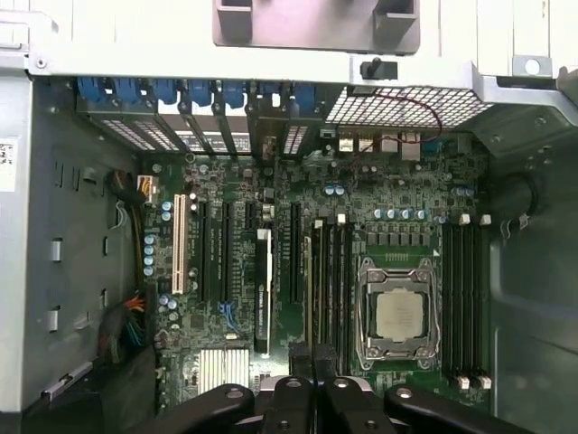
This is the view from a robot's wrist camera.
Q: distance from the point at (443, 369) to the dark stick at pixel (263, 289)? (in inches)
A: roughly 7.9 inches
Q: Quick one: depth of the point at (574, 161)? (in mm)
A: roughly 245 millimetres
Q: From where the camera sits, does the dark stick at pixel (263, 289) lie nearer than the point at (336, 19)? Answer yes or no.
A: yes
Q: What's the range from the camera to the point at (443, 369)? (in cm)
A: roughly 33.1 centimetres
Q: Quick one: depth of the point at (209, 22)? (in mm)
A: roughly 348 millimetres
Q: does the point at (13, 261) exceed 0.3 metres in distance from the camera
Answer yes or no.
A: no
